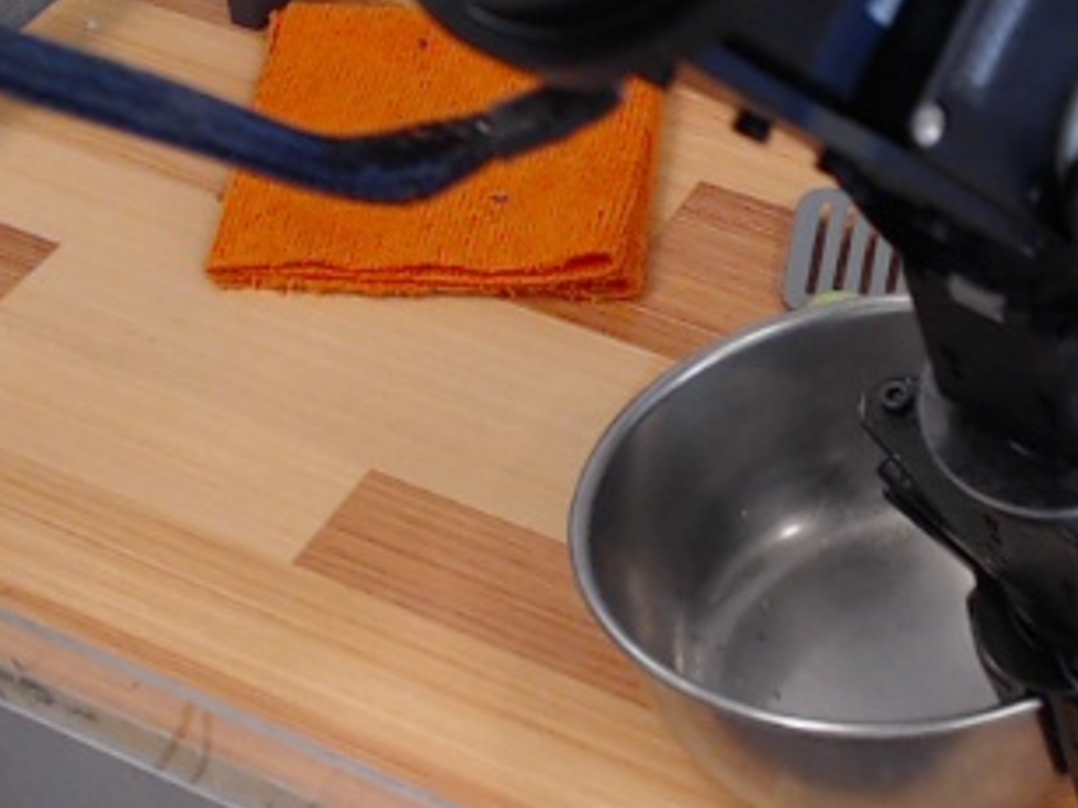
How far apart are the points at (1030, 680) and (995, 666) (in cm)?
0.6
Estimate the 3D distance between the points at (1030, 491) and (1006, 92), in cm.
8.0
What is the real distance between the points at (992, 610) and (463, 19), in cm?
18.5
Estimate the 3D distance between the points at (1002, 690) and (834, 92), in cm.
17.7
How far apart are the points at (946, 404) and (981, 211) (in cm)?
6.9
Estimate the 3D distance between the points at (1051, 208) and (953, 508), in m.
0.110
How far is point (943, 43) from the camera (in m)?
0.206
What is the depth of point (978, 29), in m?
0.208
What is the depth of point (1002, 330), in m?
0.261
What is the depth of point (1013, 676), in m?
0.347
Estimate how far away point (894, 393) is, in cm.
35.2
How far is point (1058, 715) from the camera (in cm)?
36.5
